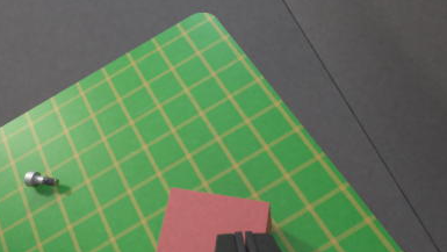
> Does the block near (196, 238) fall at a range of less than 300 millimetres from the camera?
(a) No
(b) Yes
b
> is the spot at (385, 159) more distant from the lens than the bolt near (38, 180)
(a) No
(b) Yes
b
> Find the depth of the spot at (223, 49).
(a) 177 millimetres
(b) 298 millimetres
b
> Which sits in front relative to the camera, the spot at (186, 17) or the spot at (279, 238)?
(a) the spot at (186, 17)
(b) the spot at (279, 238)
b
> Estimate how far from the lens the spot at (348, 176) is.
(a) 120 millimetres
(b) 244 millimetres
b
